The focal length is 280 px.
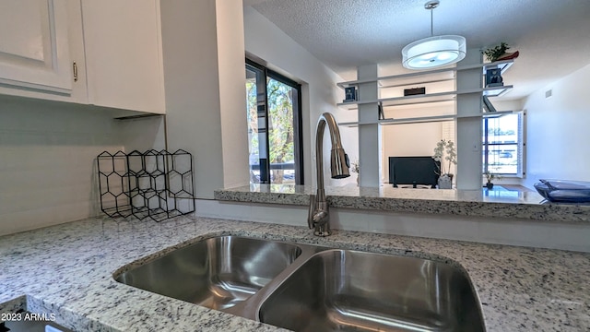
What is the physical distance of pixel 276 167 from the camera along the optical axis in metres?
3.03

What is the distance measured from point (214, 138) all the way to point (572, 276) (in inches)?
47.8

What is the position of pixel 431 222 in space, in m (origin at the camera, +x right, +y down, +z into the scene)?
(0.45, 0.18, 0.90)

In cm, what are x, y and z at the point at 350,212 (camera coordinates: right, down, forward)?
(20, 17, 100)

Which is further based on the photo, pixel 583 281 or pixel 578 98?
pixel 578 98

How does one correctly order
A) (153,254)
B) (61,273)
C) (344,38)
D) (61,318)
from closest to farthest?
(61,318) → (61,273) → (153,254) → (344,38)

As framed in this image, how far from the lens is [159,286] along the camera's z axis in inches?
33.3

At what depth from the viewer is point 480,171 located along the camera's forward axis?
365cm

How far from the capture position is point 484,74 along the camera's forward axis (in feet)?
11.3

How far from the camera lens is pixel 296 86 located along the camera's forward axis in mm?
3516

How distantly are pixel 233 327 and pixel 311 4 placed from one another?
2562mm

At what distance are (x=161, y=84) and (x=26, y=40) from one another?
0.51 m

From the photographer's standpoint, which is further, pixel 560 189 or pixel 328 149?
pixel 328 149

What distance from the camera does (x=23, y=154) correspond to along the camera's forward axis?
3.55 ft

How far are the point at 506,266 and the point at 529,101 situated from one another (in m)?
8.44

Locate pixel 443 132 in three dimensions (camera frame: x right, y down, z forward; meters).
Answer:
(3.90, -0.88, 7.23)

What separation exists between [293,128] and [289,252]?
2.70m

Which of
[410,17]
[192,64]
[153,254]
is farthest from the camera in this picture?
[410,17]

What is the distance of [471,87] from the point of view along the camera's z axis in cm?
349

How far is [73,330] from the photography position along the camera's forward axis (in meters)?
0.53

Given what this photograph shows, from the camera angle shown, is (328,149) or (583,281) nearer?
(583,281)

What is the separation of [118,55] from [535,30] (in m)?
3.96

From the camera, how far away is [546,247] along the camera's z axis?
0.77 metres
